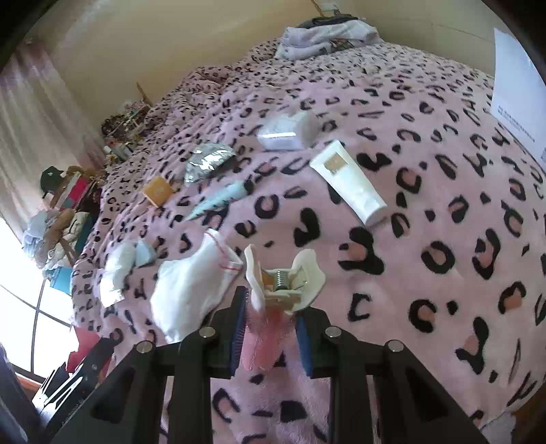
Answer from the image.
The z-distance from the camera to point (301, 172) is 0.247 meters.
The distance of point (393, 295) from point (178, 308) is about 0.192 meters.
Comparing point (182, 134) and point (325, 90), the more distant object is point (182, 134).
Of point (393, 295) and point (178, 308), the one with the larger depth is point (178, 308).
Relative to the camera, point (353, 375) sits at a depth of 0.051 meters.
